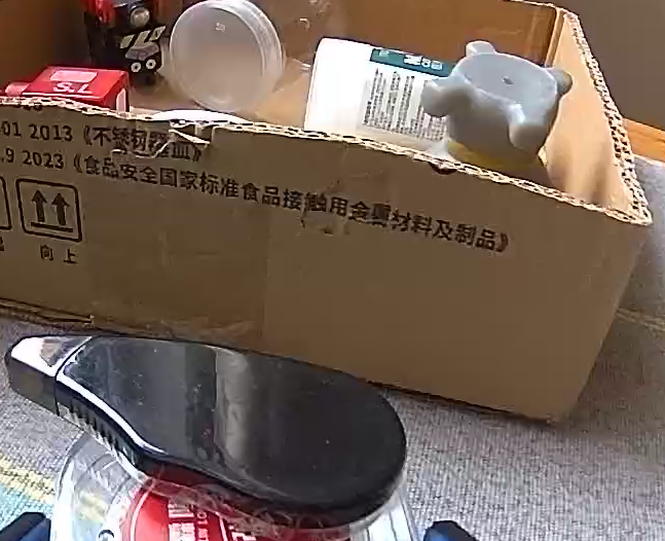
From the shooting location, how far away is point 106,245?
219 mm

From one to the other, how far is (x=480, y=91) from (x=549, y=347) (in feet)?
0.25

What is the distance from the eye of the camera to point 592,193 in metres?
0.25

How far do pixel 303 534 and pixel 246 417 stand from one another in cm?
2.4

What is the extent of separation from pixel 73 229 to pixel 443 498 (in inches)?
5.20

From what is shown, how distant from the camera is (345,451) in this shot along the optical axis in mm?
134

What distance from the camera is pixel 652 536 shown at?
0.665 feet

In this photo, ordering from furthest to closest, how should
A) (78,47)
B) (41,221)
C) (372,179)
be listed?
(78,47) > (41,221) > (372,179)

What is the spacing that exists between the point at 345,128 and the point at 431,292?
0.350 feet

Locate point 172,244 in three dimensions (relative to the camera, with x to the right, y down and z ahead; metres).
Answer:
(-0.045, -0.008, 0.215)

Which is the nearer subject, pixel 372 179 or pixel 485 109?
pixel 372 179

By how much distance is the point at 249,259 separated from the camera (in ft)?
0.70

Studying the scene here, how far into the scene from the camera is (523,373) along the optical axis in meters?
0.22

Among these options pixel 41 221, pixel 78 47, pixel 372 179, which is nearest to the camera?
pixel 372 179

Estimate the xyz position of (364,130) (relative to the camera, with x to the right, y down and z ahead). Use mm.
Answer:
(13, -54, 293)

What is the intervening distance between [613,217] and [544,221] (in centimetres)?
1.8

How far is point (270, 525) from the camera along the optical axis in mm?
126

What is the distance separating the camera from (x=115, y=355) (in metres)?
0.14

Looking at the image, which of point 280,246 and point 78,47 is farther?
point 78,47

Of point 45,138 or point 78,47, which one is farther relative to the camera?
point 78,47

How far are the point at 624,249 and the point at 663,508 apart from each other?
85mm

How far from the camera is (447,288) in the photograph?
0.680 ft

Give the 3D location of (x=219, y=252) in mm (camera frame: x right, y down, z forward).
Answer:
(-32, -5, 214)
